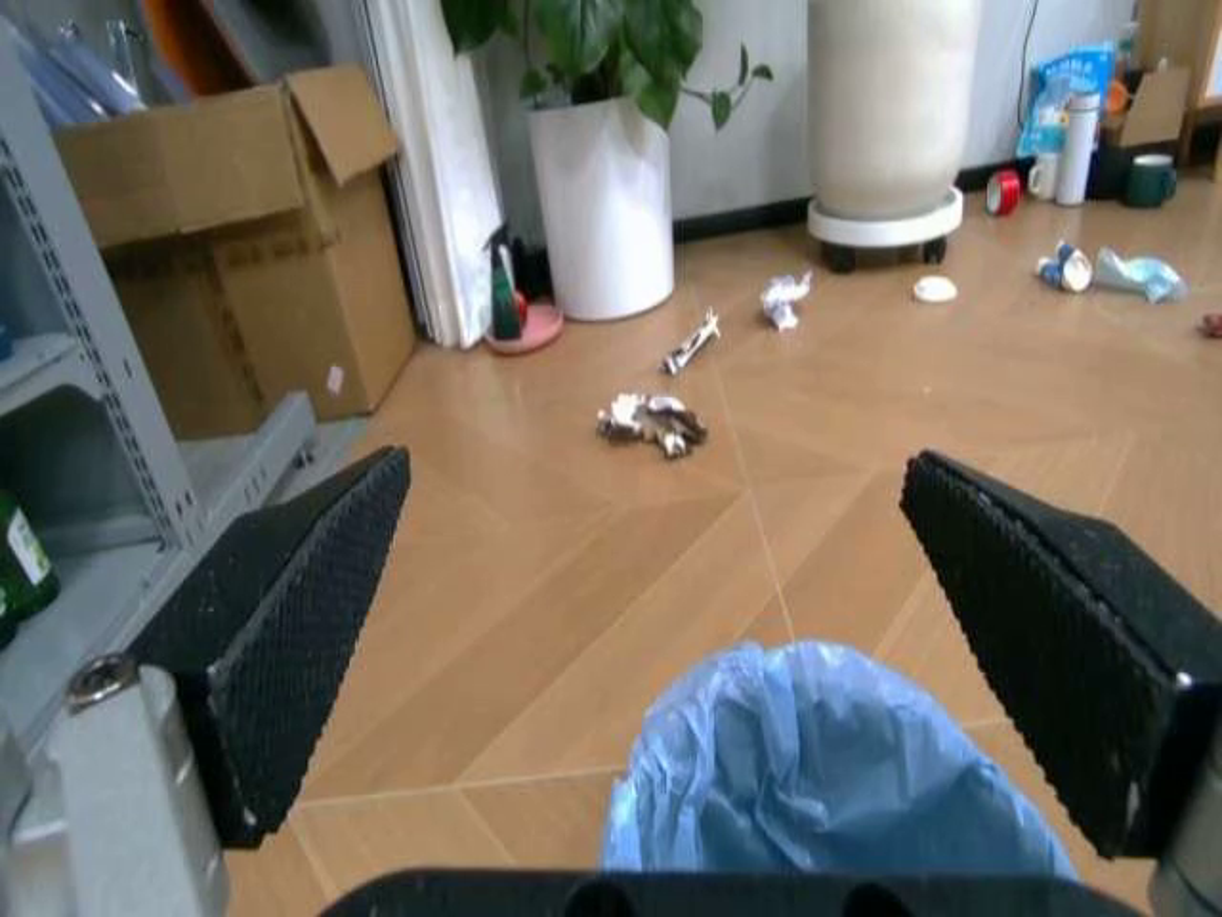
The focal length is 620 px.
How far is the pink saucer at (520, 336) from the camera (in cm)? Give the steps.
True size: about 20.0 cm
Edges: (497, 352), (558, 312)
Size in the image = sqrt((558 - 497)^2 + (352 - 312)^2) = 73 px
Depth = focal length * true size / size in the image = 620 * 20.0 / 73 = 169.9 cm
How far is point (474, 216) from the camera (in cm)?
160.5
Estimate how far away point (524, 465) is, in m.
1.169
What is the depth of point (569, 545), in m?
0.968
